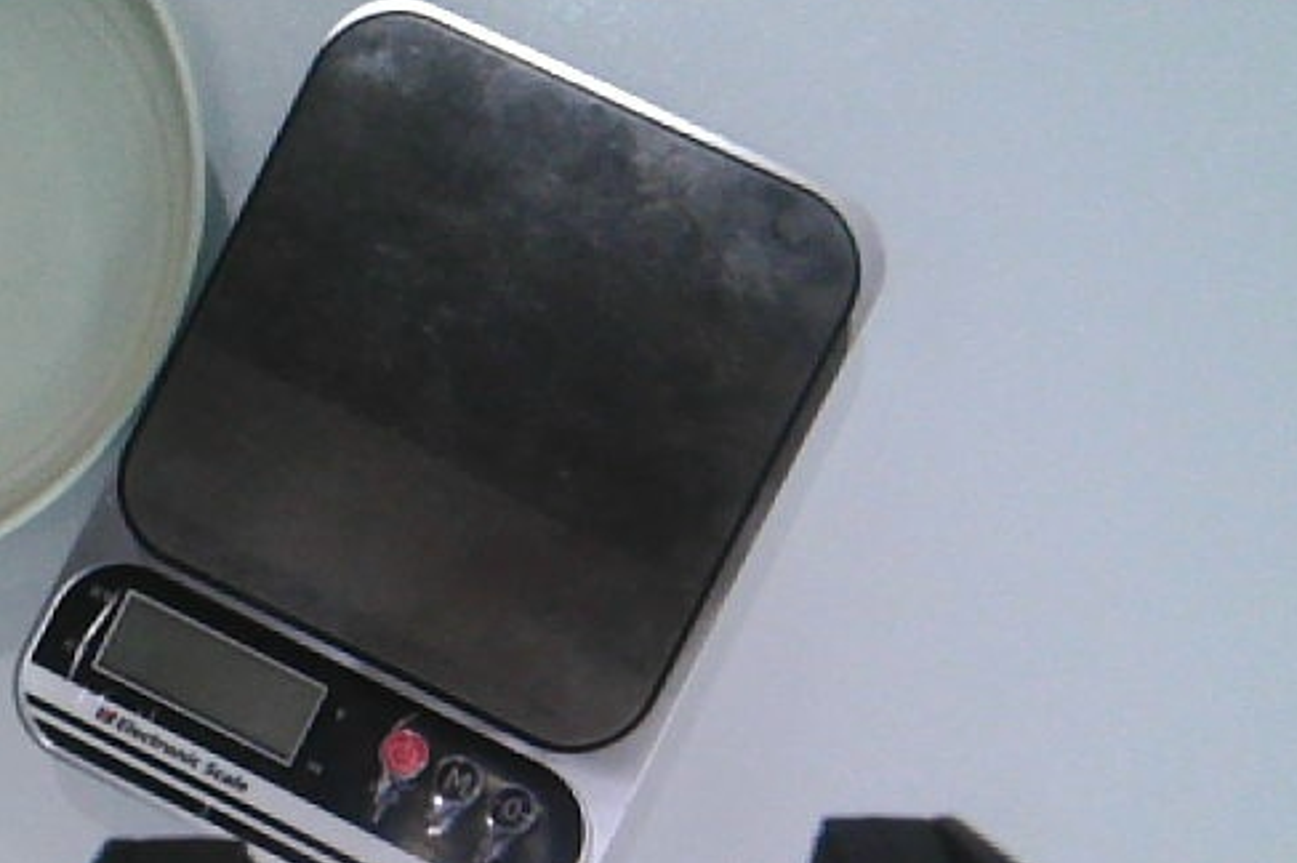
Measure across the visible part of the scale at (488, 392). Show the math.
True size ≈ 13.9 cm
Edge pixels: (173, 346), (711, 611)
Size in pixels = sqrt((711 - 173)^2 + (611 - 346)^2) = 600 px
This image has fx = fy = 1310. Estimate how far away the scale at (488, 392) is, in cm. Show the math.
Distance from the camera = focal length * true size / size in pixels = 1310 * 13.9 / 600 = 30.3 cm
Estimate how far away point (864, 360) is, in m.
0.336
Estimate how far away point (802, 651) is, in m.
0.333
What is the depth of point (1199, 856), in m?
0.326
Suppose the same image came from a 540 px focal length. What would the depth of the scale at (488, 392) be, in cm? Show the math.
Distance from the camera = focal length * true size / size in pixels = 540 * 13.9 / 600 = 12.5 cm
